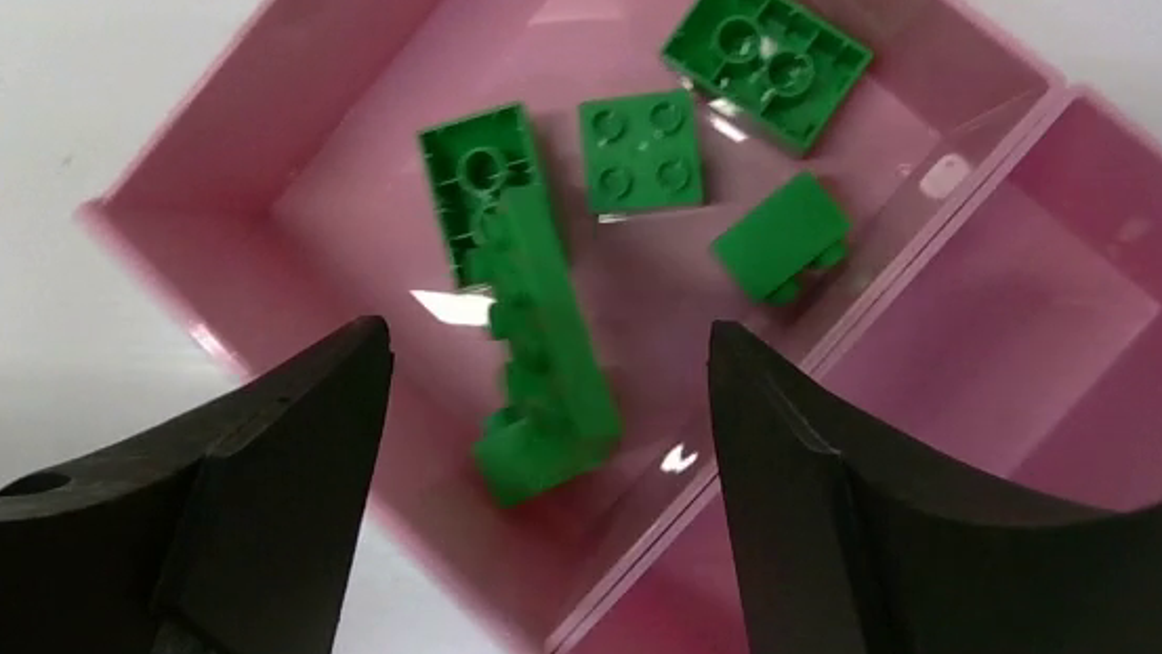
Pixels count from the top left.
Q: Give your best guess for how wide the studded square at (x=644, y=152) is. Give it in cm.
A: 3.1 cm
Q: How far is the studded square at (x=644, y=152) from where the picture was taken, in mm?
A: 226 mm
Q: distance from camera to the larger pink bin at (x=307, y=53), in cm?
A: 21.7 cm
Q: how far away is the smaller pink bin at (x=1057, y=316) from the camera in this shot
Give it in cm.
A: 22.8 cm
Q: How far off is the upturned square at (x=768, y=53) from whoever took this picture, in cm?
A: 22.6 cm
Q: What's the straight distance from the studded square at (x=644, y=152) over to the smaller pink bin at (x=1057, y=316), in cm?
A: 12.4 cm
